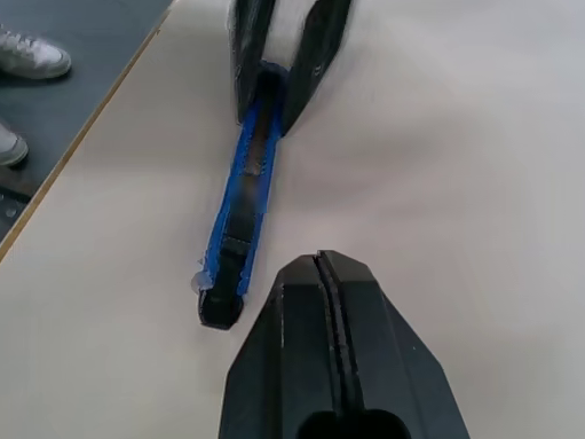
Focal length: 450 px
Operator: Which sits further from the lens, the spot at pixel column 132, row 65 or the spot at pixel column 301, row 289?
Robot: the spot at pixel column 132, row 65
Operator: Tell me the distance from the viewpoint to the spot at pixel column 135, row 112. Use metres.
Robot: 0.153 m
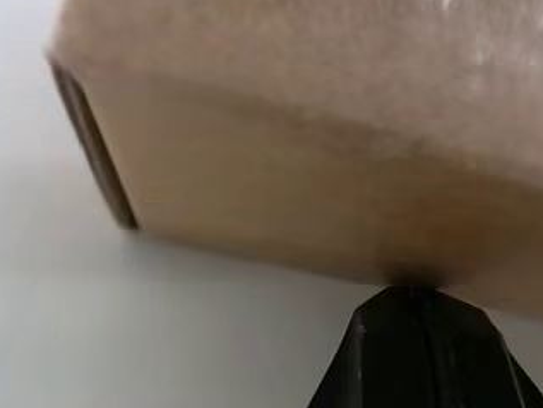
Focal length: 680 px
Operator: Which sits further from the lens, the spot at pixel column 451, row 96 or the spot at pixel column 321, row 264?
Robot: the spot at pixel column 321, row 264
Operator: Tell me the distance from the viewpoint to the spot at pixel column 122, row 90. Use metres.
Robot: 0.059 m
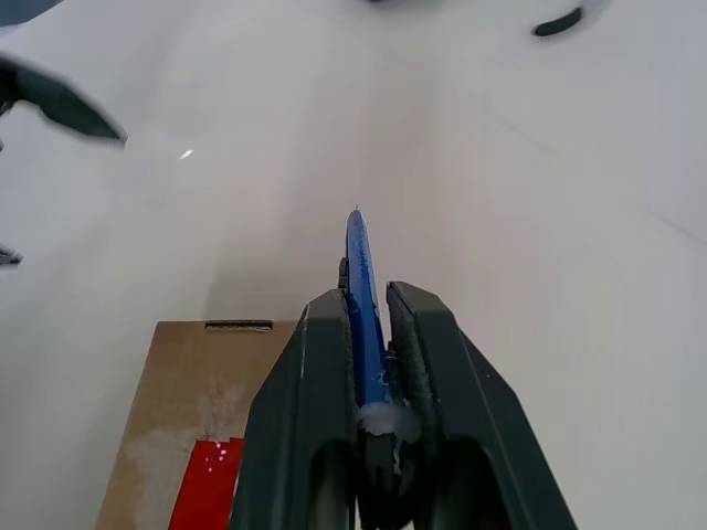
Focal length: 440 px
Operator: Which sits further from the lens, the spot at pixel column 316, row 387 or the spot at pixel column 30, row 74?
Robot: the spot at pixel column 30, row 74
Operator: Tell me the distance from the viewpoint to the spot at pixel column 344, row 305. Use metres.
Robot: 0.080 m
